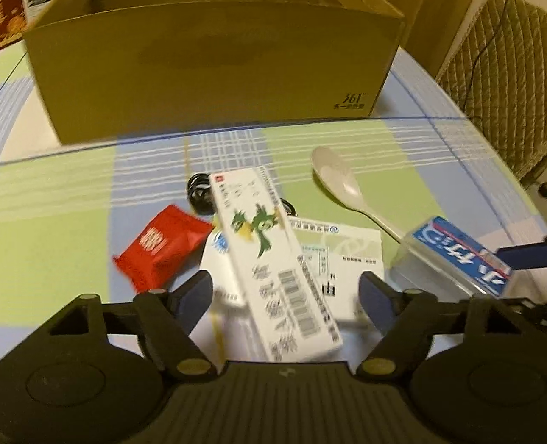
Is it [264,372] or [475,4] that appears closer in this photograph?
[264,372]

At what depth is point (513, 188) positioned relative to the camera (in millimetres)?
329

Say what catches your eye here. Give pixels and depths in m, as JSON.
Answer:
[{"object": "carton", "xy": [273, 265], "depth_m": 0.180}]

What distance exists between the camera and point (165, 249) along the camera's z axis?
204 mm

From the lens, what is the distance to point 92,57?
7.87 inches

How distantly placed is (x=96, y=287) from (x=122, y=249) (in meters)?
0.038

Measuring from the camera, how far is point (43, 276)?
21.0 cm

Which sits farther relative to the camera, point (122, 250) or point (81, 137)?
point (81, 137)

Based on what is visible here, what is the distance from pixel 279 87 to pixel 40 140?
0.268 m

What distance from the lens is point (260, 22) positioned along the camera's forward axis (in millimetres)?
216

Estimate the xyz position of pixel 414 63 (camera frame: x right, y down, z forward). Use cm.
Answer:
(24.6, -27.3, 46.1)

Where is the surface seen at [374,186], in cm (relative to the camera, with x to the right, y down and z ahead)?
(9.8, -3.4, 29.6)

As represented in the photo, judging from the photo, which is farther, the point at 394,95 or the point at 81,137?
the point at 394,95

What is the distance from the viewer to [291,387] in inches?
2.23

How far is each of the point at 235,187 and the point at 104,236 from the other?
126mm

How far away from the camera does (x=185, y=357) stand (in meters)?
0.067

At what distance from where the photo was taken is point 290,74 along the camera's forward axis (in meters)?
0.269

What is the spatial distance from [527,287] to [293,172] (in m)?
0.274
